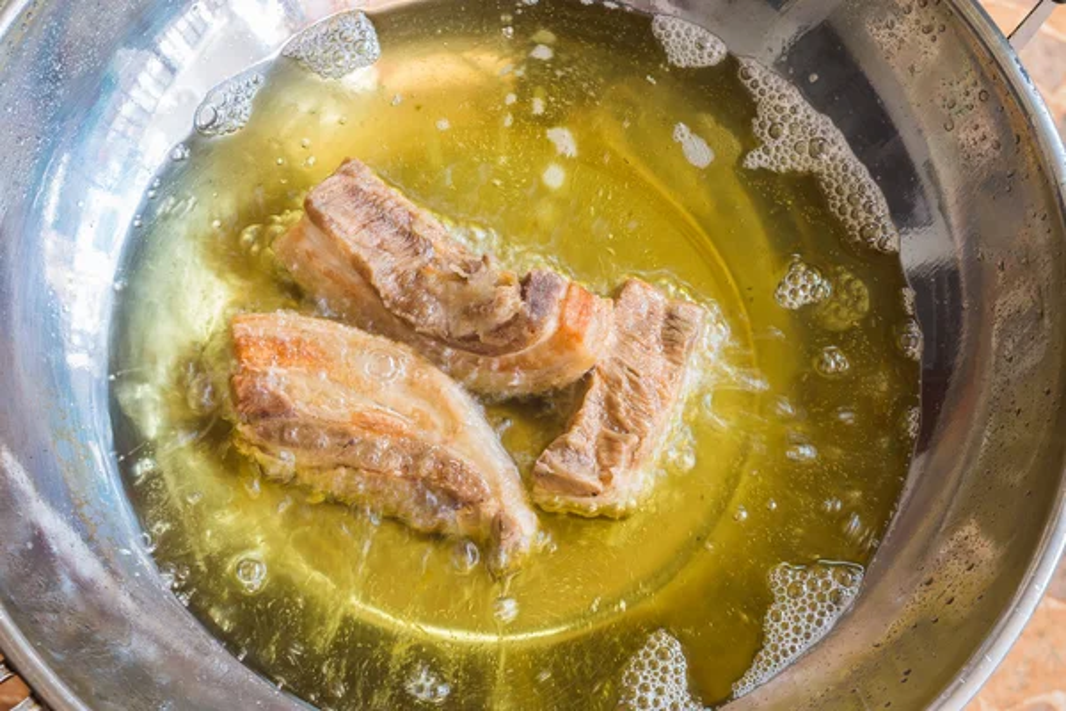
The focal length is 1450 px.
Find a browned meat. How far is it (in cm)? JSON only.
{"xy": [441, 292], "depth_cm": 49.3}
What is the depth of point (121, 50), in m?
0.536
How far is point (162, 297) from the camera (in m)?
0.528
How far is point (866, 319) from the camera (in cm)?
54.3
